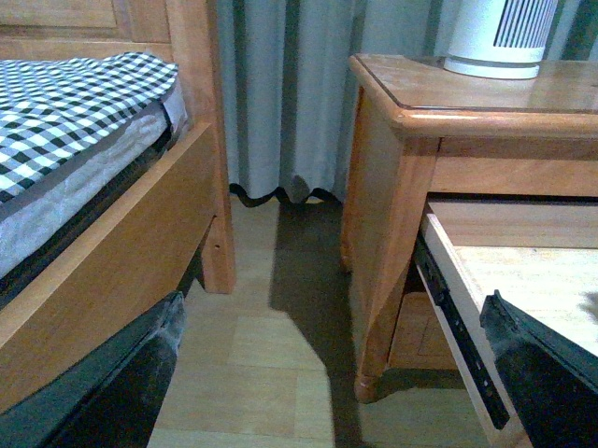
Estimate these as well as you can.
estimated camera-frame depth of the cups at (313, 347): Not in view.
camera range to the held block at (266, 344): No held block visible.
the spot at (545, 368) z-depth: 0.079 m.
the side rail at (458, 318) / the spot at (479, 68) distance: 0.381 m.
